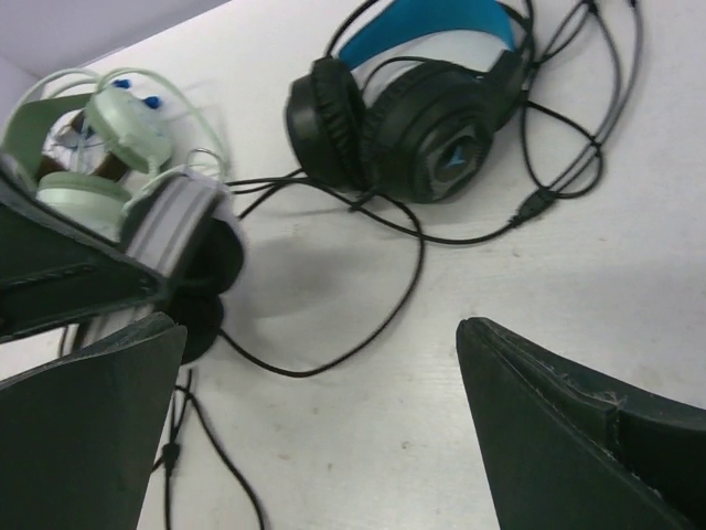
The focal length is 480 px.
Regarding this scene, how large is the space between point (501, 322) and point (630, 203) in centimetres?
11.4

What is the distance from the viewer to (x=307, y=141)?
1.159ft

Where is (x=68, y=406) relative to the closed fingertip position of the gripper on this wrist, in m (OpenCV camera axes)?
(-0.040, 0.008, -0.066)

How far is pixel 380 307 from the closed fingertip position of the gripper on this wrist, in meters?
0.234

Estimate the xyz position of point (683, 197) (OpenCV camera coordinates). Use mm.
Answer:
(207, -43, 309)

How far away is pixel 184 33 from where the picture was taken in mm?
653

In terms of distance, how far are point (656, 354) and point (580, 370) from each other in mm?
233

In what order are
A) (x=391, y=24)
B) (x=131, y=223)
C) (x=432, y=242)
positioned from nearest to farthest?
(x=131, y=223), (x=432, y=242), (x=391, y=24)

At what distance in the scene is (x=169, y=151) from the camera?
0.550m

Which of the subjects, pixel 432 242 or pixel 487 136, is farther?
pixel 432 242

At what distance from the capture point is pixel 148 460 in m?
0.122

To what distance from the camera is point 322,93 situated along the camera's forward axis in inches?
13.51

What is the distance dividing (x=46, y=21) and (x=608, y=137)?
0.790 metres

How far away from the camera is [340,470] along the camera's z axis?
1.156 feet

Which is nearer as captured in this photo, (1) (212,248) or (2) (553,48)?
(1) (212,248)

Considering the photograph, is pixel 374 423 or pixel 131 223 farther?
pixel 374 423

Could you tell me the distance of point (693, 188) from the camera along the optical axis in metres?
0.308

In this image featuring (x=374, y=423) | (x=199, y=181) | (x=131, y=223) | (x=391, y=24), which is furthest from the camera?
(x=391, y=24)

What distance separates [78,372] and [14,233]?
15.5cm

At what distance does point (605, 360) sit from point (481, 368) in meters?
0.209

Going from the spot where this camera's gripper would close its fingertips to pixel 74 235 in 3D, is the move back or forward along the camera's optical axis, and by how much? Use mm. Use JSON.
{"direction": "forward", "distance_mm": 65}

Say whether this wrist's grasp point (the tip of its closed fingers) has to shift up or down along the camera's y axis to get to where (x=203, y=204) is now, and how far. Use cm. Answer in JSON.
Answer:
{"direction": "up", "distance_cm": 5.2}

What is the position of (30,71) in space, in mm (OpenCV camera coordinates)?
(-574, -344, 812)

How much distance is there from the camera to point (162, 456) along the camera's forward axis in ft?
1.404

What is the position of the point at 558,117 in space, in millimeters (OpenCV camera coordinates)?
(152, -109, 361)

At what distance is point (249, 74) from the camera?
0.553 m

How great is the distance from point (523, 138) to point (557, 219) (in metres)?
0.070
